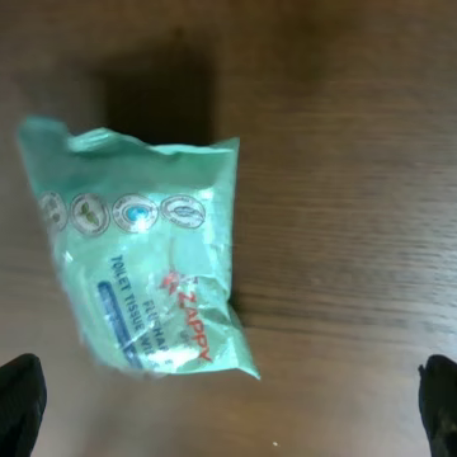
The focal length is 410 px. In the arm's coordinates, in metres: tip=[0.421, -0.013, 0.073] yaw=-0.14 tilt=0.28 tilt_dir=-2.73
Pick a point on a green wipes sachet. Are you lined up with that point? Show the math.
Green wipes sachet: at (135, 197)
Where the gripper would land: (276, 209)
Offset right in the image ~ -0.035 m
Offset up in the image ~ 0.024 m
Image right, in the arm's axes = (cos(yaw), sin(yaw)) = (cos(-0.14), sin(-0.14)) = (0.990, -0.140)
Image up, in the arm's axes = (-sin(yaw), cos(yaw)) = (0.140, 0.990)
Move = offset right * image right + offset up * image up = -0.035 * (0.990, -0.140) + 0.024 * (0.140, 0.990) = (-0.031, 0.029) m
Target = tip + move = (0.421, -0.013) + (-0.031, 0.029) = (0.390, 0.016) m
Length of the move = sqrt((-0.031)**2 + 0.029**2) = 0.042 m
Lined up (within 0.02 m)? 0.042 >= 0.02, so no
